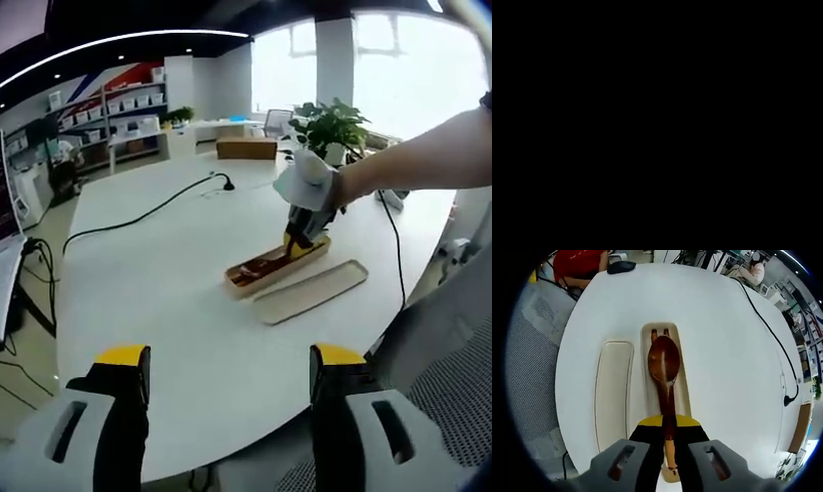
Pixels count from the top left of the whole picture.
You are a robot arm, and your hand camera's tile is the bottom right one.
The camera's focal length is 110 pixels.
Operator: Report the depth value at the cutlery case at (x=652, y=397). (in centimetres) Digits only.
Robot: 13.3
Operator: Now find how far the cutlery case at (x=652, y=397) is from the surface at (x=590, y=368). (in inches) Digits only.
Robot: 4.3
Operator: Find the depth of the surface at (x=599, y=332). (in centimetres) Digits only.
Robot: 15.4
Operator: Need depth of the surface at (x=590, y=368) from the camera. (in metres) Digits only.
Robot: 0.138
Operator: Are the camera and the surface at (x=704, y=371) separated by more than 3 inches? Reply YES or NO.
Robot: YES
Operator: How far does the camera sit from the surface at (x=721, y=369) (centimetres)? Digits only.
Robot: 16.2
